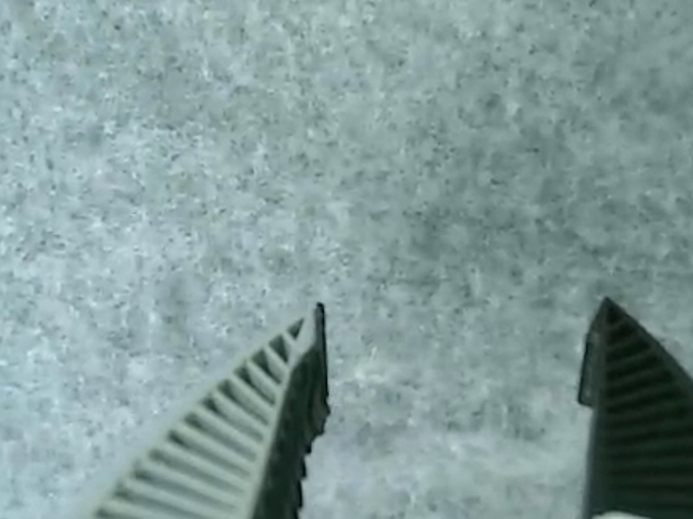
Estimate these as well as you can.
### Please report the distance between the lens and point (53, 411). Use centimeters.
About 17.5cm

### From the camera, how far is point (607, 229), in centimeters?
About 14.9cm

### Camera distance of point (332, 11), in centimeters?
About 14.9cm

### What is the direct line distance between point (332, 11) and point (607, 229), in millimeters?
About 73mm

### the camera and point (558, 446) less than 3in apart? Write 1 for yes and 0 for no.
0

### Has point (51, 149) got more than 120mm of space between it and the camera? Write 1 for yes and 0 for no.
1

